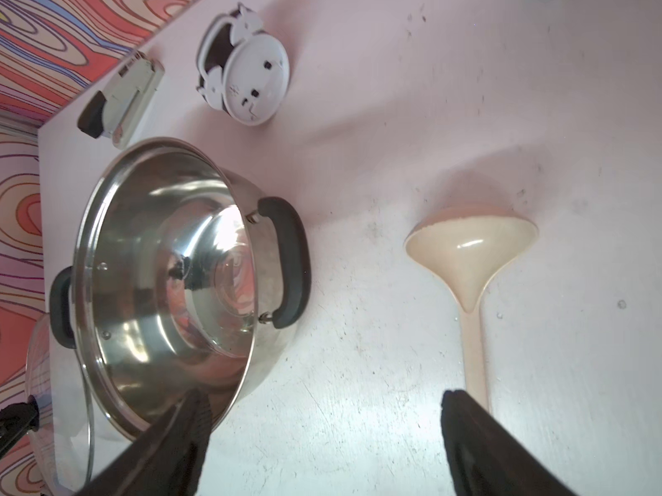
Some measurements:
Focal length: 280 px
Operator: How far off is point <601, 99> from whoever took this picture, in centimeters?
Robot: 21.6
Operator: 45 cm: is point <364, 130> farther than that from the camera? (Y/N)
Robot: N
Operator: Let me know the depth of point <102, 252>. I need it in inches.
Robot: 13.1
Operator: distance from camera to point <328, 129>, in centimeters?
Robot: 31.5
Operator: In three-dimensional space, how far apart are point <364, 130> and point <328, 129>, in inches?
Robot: 1.7
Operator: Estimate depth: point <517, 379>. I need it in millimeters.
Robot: 234
